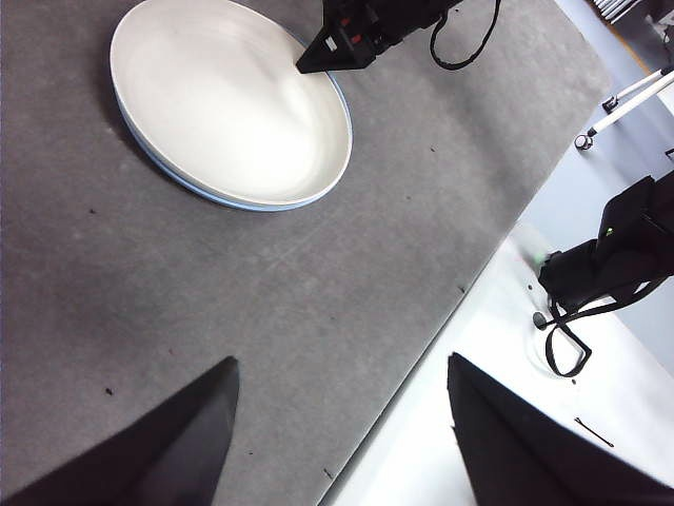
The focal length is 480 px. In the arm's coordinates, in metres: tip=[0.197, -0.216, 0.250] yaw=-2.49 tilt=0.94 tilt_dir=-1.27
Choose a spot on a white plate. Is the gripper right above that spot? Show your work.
White plate: pixel (251, 132)
Where the gripper would land: (193, 457)
Gap right in the picture ~ 0.007 m
Gap up in the picture ~ 0.259 m
Picture right, in the arm's axes = (cos(yaw), sin(yaw)) = (cos(-2.49), sin(-2.49)) = (-0.795, -0.606)
Picture up, in the arm's axes = (-sin(yaw), cos(yaw)) = (0.606, -0.795)
Move = gap right * picture right + gap up * picture up = 0.007 * (-0.795, -0.606) + 0.259 * (0.606, -0.795) = (0.151, -0.210) m
New position = tip + move = (0.197, -0.216) + (0.151, -0.210) = (0.348, -0.426) m
Length of the move = sqrt(0.151**2 + (-0.210)**2) = 0.259 m
Lined up (within 0.02 m)? 0.259 >= 0.02, so no
